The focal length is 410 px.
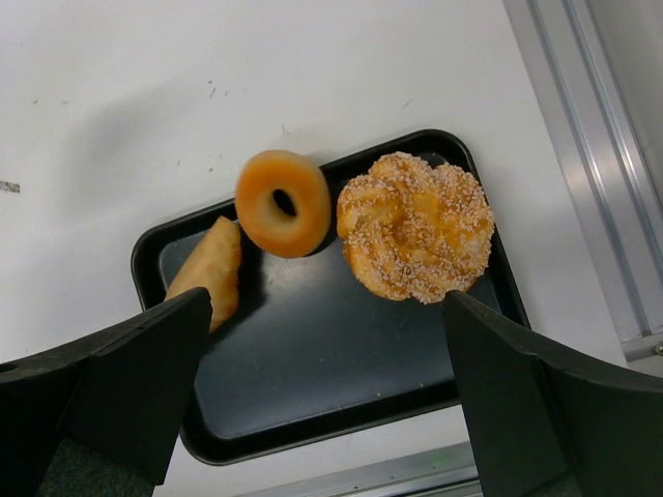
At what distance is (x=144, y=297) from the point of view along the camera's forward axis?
400mm

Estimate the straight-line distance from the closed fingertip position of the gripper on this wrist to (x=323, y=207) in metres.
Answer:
0.202

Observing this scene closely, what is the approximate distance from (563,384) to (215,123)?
40.9cm

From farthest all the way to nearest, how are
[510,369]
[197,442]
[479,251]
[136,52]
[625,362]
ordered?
1. [136,52]
2. [197,442]
3. [625,362]
4. [479,251]
5. [510,369]

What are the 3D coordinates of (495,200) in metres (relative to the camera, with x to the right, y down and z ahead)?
(0.142, -0.042, 0.373)

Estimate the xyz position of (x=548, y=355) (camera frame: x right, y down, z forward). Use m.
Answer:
(0.043, 0.023, 0.084)

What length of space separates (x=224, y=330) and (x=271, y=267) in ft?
0.264

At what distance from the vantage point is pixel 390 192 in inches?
12.10

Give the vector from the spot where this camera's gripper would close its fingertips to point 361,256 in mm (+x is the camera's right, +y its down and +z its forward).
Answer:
(21, -11, 156)

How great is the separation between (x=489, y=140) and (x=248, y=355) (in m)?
0.309

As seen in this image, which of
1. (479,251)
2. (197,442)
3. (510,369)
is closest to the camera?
(510,369)

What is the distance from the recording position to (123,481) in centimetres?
9.4

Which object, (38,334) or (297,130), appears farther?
(38,334)

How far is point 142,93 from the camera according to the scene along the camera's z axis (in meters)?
0.423

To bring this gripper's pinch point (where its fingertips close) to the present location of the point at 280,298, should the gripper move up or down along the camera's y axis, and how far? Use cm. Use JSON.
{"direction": "down", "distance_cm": 3.3}

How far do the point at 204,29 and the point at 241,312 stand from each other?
0.291 m

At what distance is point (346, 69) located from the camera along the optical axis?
1.289 feet

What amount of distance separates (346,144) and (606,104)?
24.1cm

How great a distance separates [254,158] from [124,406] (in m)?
0.266

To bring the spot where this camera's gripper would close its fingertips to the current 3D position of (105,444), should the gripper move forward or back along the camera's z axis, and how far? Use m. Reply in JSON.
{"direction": "back", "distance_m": 0.062}

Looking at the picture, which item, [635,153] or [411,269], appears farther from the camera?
[635,153]

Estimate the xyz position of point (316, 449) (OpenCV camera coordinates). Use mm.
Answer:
(-24, 199, 394)

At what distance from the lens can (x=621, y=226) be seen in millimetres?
366

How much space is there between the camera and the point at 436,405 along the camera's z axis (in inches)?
14.20

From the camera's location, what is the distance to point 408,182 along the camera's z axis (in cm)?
30.5

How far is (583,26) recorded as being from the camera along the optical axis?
1.219ft

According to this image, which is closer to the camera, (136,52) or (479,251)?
(479,251)
